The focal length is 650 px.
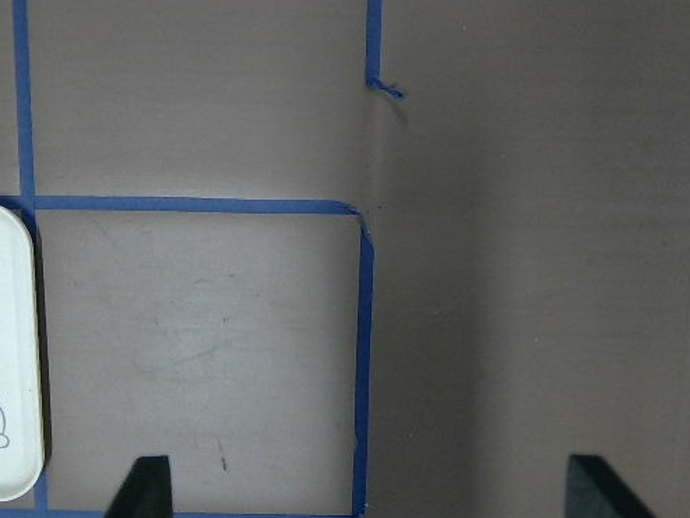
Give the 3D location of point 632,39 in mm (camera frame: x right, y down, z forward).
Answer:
(196, -150, 443)

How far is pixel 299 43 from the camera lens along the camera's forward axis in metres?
0.436

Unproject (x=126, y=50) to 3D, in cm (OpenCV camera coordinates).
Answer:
(-14.9, -14.2, 43.4)

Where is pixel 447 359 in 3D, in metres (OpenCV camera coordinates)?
(0.075, 0.074, 0.481)

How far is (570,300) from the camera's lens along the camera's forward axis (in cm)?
47.6

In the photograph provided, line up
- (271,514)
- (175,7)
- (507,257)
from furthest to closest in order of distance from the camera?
1. (271,514)
2. (507,257)
3. (175,7)

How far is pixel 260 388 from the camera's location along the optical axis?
480 mm

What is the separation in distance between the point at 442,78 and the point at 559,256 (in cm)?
15.2

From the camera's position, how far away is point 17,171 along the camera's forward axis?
1.462ft

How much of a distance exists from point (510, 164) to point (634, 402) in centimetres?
20.3

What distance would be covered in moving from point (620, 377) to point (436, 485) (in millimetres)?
158

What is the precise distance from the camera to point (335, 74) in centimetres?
44.1

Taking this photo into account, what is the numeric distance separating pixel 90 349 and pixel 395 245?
236 millimetres

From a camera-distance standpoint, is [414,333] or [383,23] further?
[414,333]

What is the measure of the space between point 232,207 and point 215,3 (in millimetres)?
139

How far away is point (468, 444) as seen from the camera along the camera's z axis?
19.42 inches

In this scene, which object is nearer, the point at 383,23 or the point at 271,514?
the point at 383,23

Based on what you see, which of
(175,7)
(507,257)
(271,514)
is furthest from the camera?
(271,514)

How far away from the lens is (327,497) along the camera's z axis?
1.632ft

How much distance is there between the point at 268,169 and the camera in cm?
45.1

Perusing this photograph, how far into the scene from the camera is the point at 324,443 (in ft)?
1.606

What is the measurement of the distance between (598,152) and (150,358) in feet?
1.157

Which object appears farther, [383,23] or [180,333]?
[180,333]
